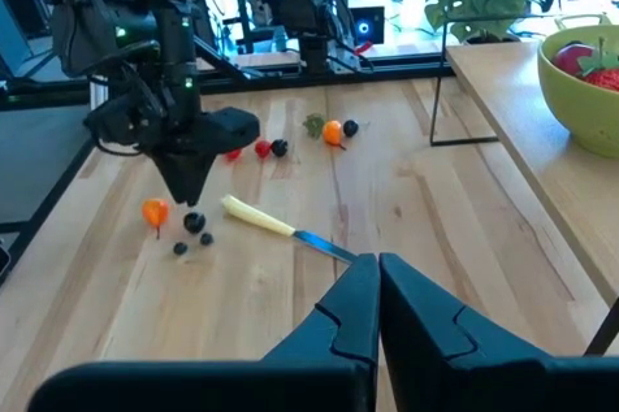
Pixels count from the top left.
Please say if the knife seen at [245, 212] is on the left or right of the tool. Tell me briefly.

That's left.

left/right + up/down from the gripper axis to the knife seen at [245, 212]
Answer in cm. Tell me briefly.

You'd move 13.2 cm left and 13.2 cm down.

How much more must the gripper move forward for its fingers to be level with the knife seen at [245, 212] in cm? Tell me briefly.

Roughly 37.9 cm ahead of the tips.

